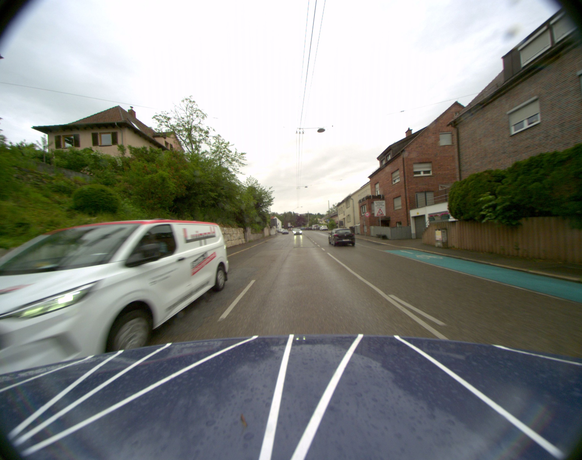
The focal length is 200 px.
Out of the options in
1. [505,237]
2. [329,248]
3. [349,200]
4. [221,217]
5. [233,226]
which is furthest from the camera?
[349,200]

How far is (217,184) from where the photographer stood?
20076 millimetres

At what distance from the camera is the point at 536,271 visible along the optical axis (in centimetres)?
699

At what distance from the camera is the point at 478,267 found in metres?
8.33

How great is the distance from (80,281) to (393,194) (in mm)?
25482

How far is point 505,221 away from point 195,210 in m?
18.5

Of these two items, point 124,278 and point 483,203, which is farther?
point 483,203

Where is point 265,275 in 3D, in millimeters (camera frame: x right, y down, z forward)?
(-982, 1636, 7662)

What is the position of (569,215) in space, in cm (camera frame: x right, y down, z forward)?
(899, -55, 663)

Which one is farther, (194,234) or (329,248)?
(329,248)

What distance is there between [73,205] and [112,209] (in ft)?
3.97

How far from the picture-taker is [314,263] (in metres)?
10.2

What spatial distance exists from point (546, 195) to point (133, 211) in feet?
56.0

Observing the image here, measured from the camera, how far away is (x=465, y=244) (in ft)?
36.2

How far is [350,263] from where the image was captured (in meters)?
10.1

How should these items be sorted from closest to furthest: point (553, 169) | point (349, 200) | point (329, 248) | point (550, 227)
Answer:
1. point (553, 169)
2. point (550, 227)
3. point (329, 248)
4. point (349, 200)

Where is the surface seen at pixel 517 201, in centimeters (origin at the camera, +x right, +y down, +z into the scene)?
(864, -119, 783)

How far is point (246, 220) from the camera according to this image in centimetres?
3061

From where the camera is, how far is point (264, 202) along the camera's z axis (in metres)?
39.4

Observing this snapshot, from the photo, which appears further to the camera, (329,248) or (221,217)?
(221,217)

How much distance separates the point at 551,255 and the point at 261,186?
131 ft

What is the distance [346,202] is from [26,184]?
37446 millimetres

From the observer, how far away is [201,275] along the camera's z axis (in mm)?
4619
